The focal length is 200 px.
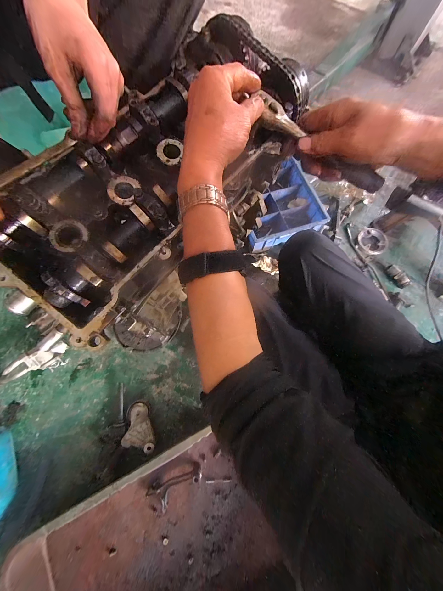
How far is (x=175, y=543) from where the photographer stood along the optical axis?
0.579 meters

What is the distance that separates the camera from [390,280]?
771mm

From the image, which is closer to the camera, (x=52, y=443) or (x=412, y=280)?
(x=52, y=443)

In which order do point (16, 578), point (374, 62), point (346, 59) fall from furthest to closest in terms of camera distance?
point (374, 62) → point (346, 59) → point (16, 578)

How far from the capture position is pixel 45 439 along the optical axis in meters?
0.628

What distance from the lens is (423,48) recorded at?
1266 millimetres

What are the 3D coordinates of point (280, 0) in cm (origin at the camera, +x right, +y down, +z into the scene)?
(44.5, -223.5, 149.2)

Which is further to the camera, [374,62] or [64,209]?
[374,62]

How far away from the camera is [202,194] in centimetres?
18.6

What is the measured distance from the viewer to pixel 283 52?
4.382ft

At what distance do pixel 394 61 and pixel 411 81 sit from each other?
0.267 metres

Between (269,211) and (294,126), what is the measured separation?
582 mm

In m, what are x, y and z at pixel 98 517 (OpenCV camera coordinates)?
(-0.392, 0.707, 0.626)

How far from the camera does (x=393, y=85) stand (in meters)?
1.175

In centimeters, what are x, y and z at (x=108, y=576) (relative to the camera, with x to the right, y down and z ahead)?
(-27.3, 68.1, 47.7)

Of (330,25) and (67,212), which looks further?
(330,25)

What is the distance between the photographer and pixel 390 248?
2.701ft

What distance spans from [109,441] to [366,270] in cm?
108.8

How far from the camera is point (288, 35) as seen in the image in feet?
4.426

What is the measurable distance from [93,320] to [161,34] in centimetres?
42.6

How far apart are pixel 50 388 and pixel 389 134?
100.4 cm

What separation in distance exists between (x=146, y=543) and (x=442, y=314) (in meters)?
1.243

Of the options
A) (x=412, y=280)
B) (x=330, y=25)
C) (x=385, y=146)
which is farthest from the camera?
(x=330, y=25)
